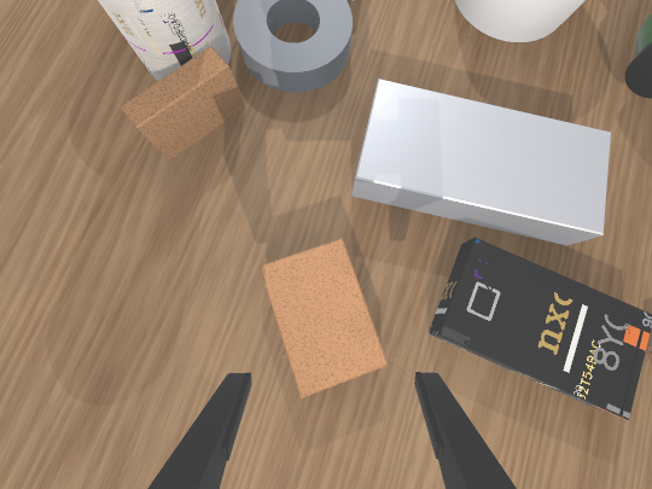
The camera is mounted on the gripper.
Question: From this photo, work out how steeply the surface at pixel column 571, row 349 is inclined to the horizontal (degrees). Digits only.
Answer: 0

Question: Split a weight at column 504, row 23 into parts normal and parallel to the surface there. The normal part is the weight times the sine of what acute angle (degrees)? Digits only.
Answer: 6

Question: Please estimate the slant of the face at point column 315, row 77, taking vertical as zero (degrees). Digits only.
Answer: 0

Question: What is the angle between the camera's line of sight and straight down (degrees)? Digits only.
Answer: 11

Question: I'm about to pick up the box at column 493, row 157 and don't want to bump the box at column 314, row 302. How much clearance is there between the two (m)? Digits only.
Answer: 0.03

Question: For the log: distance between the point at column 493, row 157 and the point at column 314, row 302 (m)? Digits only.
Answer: 0.12

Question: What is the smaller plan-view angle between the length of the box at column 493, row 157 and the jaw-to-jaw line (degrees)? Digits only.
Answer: 13

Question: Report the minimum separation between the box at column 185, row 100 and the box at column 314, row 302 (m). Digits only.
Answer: 0.09

